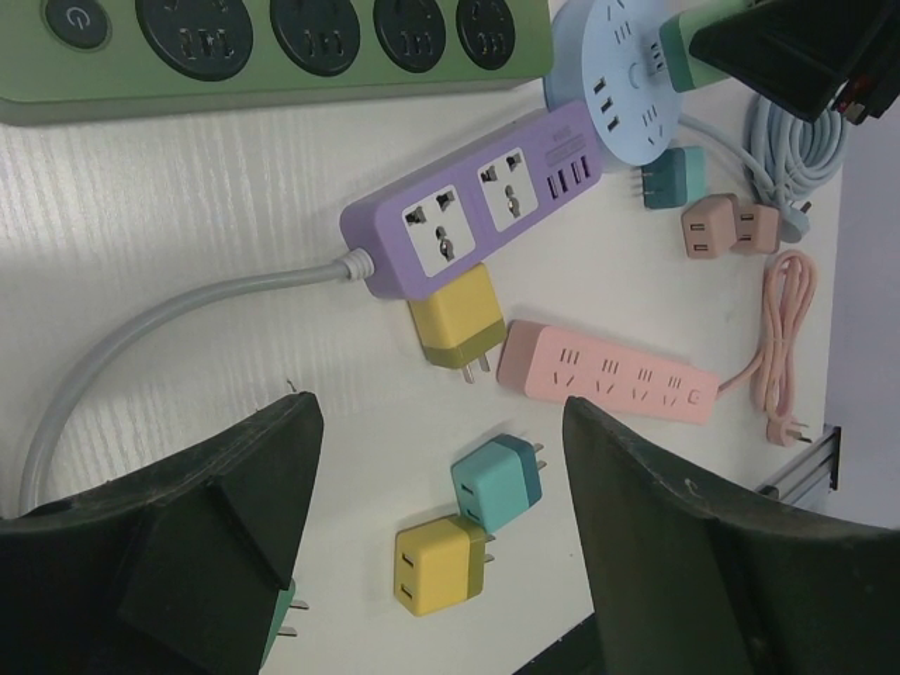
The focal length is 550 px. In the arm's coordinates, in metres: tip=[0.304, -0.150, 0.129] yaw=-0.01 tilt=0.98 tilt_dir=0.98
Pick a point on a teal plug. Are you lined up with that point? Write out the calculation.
Teal plug: at (495, 478)
Spot straight below the gripper: (273, 350)
Gap right in the image ≈ 0.115 m
Gap up in the image ≈ -0.080 m
Image right, in the arm's axes = (cos(yaw), sin(yaw)) = (cos(-0.01), sin(-0.01)) = (1.000, -0.010)
Image up, in the arm's axes = (-sin(yaw), cos(yaw)) = (0.010, 1.000)
Move = gap right × image right + gap up × image up = 0.115 × (1.000, -0.010) + (-0.080) × (0.010, 1.000) = (0.114, -0.081) m
Goal = tip + move = (0.304, -0.150) + (0.114, -0.081) = (0.418, -0.231) m
Distance to move = √(0.114² + (-0.081)²) = 0.140 m
Lined up (within 0.02 m)? 0.140 ≥ 0.02, so no
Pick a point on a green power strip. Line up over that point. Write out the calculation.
Green power strip: at (86, 59)
Spot straight below the gripper: (273, 350)
Gap right in the image ≈ -0.067 m
Gap up in the image ≈ 0.099 m
Image right, in the arm's axes = (cos(yaw), sin(yaw)) = (cos(-0.01), sin(-0.01)) = (1.000, -0.010)
Image up, in the arm's axes = (-sin(yaw), cos(yaw)) = (0.010, 1.000)
Move = gap right × image right + gap up × image up = -0.067 × (1.000, -0.010) + 0.099 × (0.010, 1.000) = (-0.066, 0.100) m
Goal = tip + move = (0.304, -0.150) + (-0.066, 0.100) = (0.238, -0.050) m
Distance to move = √((-0.066)² + 0.100²) = 0.120 m
Lined up to begin with (within 0.02 m)? 0.120 ≥ 0.02, so no
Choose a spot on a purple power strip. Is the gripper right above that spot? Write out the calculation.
Purple power strip: at (557, 144)
Spot straight below the gripper: (273, 350)
Gap right in the image ≈ 0.149 m
Gap up in the image ≈ 0.104 m
Image right, in the arm's axes = (cos(yaw), sin(yaw)) = (cos(-0.01), sin(-0.01)) = (1.000, -0.010)
Image up, in the arm's axes = (-sin(yaw), cos(yaw)) = (0.010, 1.000)
Move = gap right × image right + gap up × image up = 0.149 × (1.000, -0.010) + 0.104 × (0.010, 1.000) = (0.150, 0.103) m
Goal = tip + move = (0.304, -0.150) + (0.150, 0.103) = (0.454, -0.047) m
Distance to move = √(0.150² + 0.103²) = 0.182 m
Lined up (within 0.02 m)? 0.182 ≥ 0.02, so no
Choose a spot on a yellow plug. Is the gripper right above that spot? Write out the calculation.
Yellow plug: at (460, 324)
Spot straight below the gripper: (273, 350)
Gap right in the image ≈ 0.086 m
Gap up in the image ≈ 0.009 m
Image right, in the arm's axes = (cos(yaw), sin(yaw)) = (cos(-0.01), sin(-0.01)) = (1.000, -0.010)
Image up, in the arm's axes = (-sin(yaw), cos(yaw)) = (0.010, 1.000)
Move = gap right × image right + gap up × image up = 0.086 × (1.000, -0.010) + 0.009 × (0.010, 1.000) = (0.086, 0.008) m
Goal = tip + move = (0.304, -0.150) + (0.086, 0.008) = (0.390, -0.142) m
Distance to move = √(0.086² + 0.008²) = 0.086 m
Lined up (within 0.02 m)? 0.086 ≥ 0.02, so no
